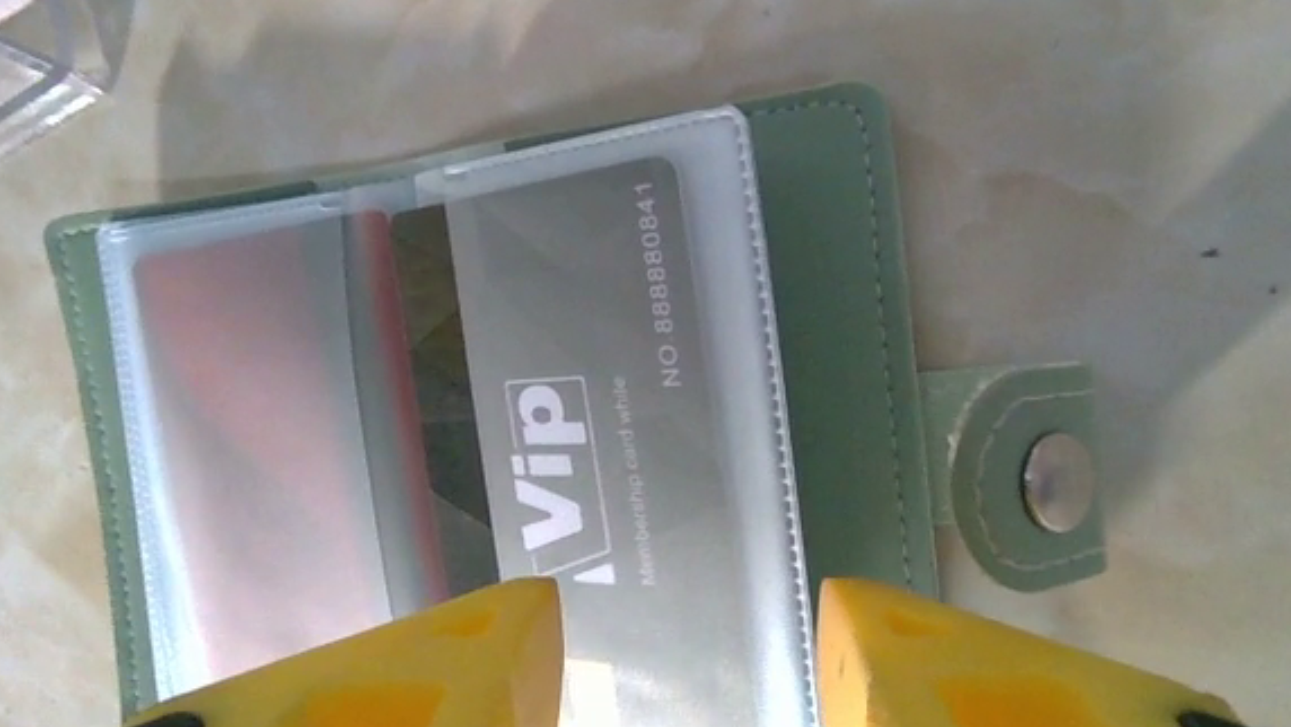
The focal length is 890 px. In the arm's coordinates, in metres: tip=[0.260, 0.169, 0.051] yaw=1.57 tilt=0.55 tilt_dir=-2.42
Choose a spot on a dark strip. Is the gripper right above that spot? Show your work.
Dark strip: pixel (423, 391)
Spot straight below the gripper: (758, 553)
Gap right in the picture ≈ -0.056 m
Gap up in the picture ≈ 0.017 m
Picture right, in the arm's axes = (cos(yaw), sin(yaw)) = (cos(1.57), sin(1.57)) = (0.001, 1.000)
Picture up, in the arm's axes = (-sin(yaw), cos(yaw)) = (-1.000, 0.001)
Move = gap right × picture right + gap up × picture up = -0.056 × (0.001, 1.000) + 0.017 × (-1.000, 0.001) = (-0.017, -0.056) m
New position = tip + move = (0.260, 0.169) + (-0.017, -0.056) = (0.243, 0.113) m
Length of the move = √((-0.017)² + (-0.056)²) = 0.059 m
Lined up (within 0.02 m)? 0.059 ≥ 0.02, so no
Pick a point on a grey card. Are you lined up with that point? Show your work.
Grey card: pixel (608, 380)
Spot straight below the gripper: (758, 553)
Gap right in the picture ≈ -0.021 m
Gap up in the picture ≈ 0.022 m
Picture right, in the arm's axes = (cos(yaw), sin(yaw)) = (cos(1.57), sin(1.57)) = (0.001, 1.000)
Picture up, in the arm's axes = (-sin(yaw), cos(yaw)) = (-1.000, 0.001)
Move = gap right × picture right + gap up × picture up = -0.021 × (0.001, 1.000) + 0.022 × (-1.000, 0.001) = (-0.022, -0.021) m
New position = tip + move = (0.260, 0.169) + (-0.022, -0.021) = (0.238, 0.148) m
Length of the move = √((-0.022)² + (-0.021)²) = 0.030 m
Lined up (within 0.02 m)? 0.030 ≥ 0.02, so no
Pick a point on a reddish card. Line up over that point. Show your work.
Reddish card: pixel (247, 414)
Spot straight below the gripper: (758, 553)
Gap right in the picture ≈ -0.094 m
Gap up in the picture ≈ 0.011 m
Picture right, in the arm's axes = (cos(yaw), sin(yaw)) = (cos(1.57), sin(1.57)) = (0.001, 1.000)
Picture up, in the arm's axes = (-sin(yaw), cos(yaw)) = (-1.000, 0.001)
Move = gap right × picture right + gap up × picture up = -0.094 × (0.001, 1.000) + 0.011 × (-1.000, 0.001) = (-0.011, -0.094) m
New position = tip + move = (0.260, 0.169) + (-0.011, -0.094) = (0.249, 0.075) m
Length of the move = √((-0.011)² + (-0.094)²) = 0.095 m
Lined up before the move (within 0.02 m)? 0.095 ≥ 0.02, so no
